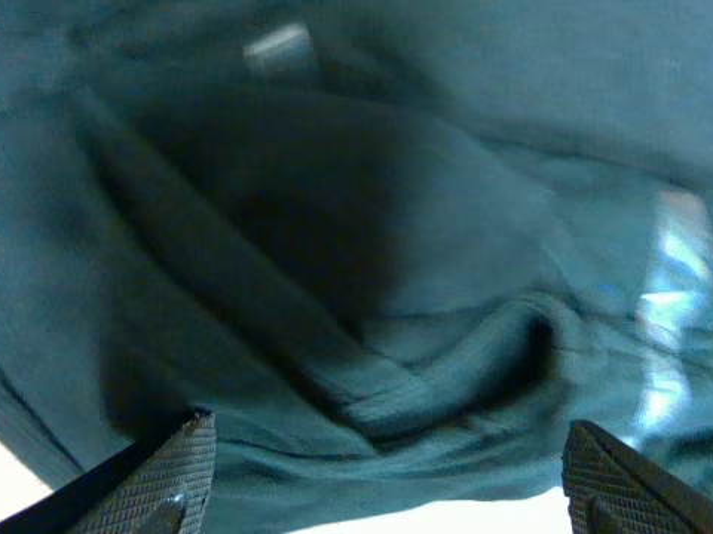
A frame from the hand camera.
i need the depth for the spot at pixel x=242, y=67
In cm, please. A rough figure will do.
11
distance from camera to the spot at pixel x=8, y=186, in cm? A rough figure will do.
12
What's the range from the camera to the spot at pixel x=262, y=304, in cm? A rough figure will do.
12
What depth does the camera see the spot at pixel x=685, y=122 at, in cm? A rough figure will do.
12
Tell me how far into the scene the spot at pixel x=615, y=460 sits, measured from the camera. In cm, please. A rough figure will do.
7
What's the depth to the spot at pixel x=372, y=246, in cm? A rough figure will do.
12
Checking: how far is the spot at pixel x=591, y=147 from the spot at pixel x=615, y=460, in cm? A rough figure will do.
8
